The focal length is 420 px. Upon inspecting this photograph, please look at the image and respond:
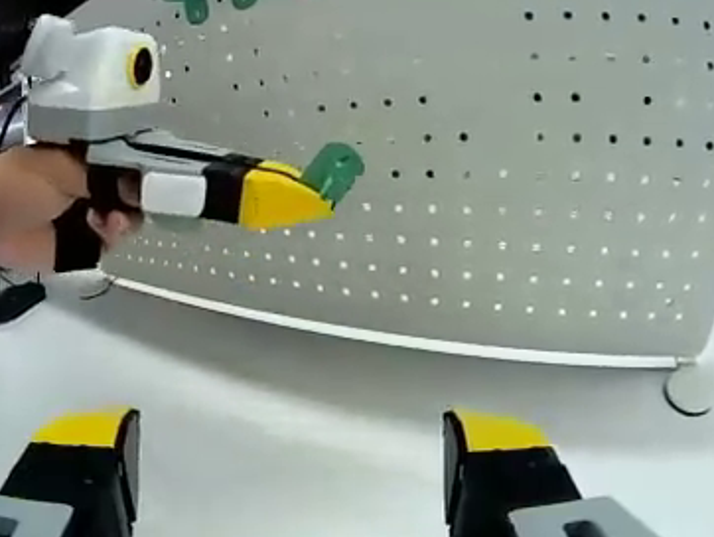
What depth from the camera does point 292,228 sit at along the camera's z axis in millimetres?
357

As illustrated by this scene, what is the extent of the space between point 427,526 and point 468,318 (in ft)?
0.553

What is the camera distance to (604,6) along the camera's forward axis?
18.6cm

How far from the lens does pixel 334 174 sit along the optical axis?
22.1cm

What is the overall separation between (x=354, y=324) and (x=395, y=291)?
0.058m

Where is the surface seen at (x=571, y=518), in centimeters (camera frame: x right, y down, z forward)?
(3.9, 4.4, 5.6)

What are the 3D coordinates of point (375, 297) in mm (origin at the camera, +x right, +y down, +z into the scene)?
(16, 24, 355)

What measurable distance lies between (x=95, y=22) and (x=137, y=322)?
350 millimetres

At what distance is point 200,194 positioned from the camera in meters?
0.196

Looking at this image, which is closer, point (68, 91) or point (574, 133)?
point (68, 91)

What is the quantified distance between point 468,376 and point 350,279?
0.423 ft

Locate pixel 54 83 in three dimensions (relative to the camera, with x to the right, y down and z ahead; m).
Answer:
(-0.159, -0.096, 0.163)

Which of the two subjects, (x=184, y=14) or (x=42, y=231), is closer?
(x=42, y=231)

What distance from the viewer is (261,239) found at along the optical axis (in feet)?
1.230

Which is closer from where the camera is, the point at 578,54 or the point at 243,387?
the point at 578,54

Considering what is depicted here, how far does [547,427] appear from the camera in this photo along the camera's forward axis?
0.850ft

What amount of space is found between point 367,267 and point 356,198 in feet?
0.195

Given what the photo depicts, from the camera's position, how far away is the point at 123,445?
3.23 inches

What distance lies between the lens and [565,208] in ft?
0.851

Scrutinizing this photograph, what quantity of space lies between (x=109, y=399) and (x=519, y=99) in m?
0.402

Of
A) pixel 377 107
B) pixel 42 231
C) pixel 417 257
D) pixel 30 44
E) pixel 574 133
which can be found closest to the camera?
pixel 30 44

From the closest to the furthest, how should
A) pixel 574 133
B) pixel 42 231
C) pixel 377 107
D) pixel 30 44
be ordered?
pixel 30 44 < pixel 42 231 < pixel 574 133 < pixel 377 107

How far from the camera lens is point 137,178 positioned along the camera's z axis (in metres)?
0.192
